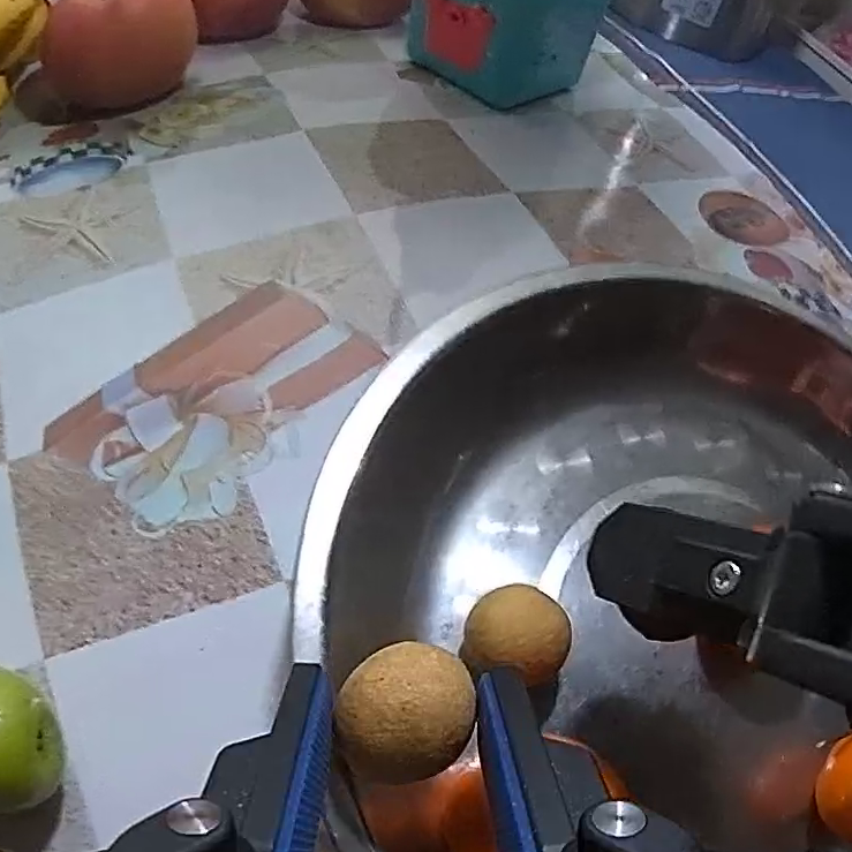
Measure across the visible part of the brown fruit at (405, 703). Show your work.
True size: about 2.6 cm
Opposite edges: (405, 641), (405, 784)
Apparent size = 784 - 641 = 143 px
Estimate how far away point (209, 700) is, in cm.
16.4
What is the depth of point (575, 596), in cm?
18.7
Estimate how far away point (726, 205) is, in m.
0.285
